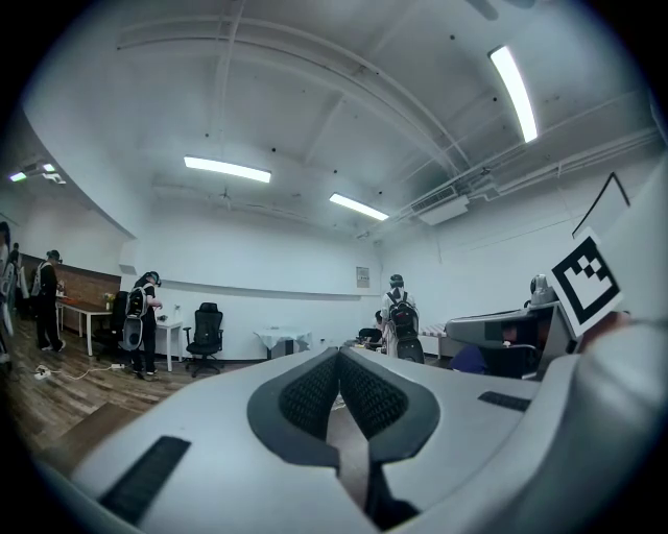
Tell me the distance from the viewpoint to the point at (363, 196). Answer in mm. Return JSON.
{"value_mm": 3439}
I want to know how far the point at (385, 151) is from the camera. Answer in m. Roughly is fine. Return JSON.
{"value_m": 2.30}
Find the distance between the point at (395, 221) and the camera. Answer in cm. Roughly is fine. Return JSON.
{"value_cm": 374}
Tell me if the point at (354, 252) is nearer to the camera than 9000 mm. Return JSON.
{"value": true}
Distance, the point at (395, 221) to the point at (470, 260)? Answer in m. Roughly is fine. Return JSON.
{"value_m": 1.95}
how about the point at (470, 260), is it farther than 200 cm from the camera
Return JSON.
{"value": true}
